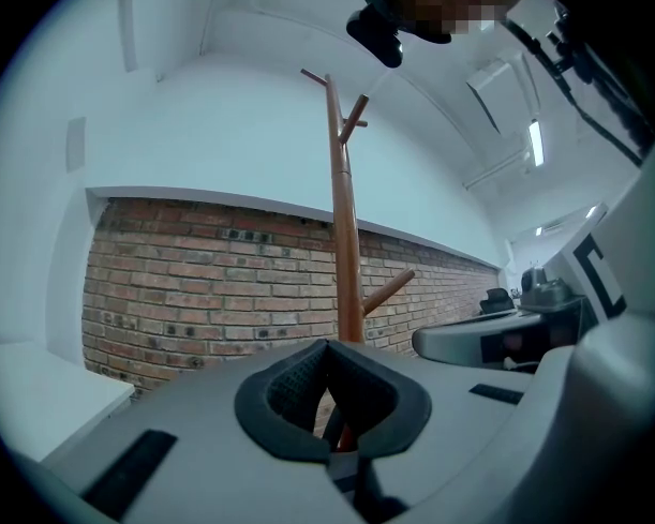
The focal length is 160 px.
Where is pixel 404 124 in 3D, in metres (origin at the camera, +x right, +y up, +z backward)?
(0.989, 1.749, -1.592)

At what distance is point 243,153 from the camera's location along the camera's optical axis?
1.934ft

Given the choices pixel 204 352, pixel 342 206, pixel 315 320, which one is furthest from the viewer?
pixel 315 320

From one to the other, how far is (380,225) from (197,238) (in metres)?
0.879

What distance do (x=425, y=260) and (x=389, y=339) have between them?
2.336ft

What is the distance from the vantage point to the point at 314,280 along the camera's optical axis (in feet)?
2.476

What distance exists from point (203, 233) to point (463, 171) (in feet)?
12.292

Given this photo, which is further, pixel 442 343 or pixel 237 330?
pixel 237 330

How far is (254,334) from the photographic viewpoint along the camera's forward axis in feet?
1.912

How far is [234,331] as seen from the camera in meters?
0.551

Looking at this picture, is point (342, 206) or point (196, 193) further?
point (196, 193)

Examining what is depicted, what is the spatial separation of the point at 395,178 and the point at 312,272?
91.5cm

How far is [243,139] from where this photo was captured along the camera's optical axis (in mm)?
602

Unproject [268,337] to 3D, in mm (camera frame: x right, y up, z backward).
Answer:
(-239, -306, -604)

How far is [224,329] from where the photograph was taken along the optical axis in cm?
53.7

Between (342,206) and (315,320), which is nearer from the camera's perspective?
(342,206)

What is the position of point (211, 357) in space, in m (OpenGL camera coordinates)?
(-0.440, -0.366, -0.487)

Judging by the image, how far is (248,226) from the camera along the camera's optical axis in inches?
26.46

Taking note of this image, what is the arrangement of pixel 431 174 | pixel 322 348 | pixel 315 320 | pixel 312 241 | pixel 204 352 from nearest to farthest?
pixel 322 348 < pixel 204 352 < pixel 315 320 < pixel 312 241 < pixel 431 174

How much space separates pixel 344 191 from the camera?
0.751ft

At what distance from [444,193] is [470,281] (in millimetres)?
1106

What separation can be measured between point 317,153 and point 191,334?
102.3 cm

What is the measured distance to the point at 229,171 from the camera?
0.547 meters
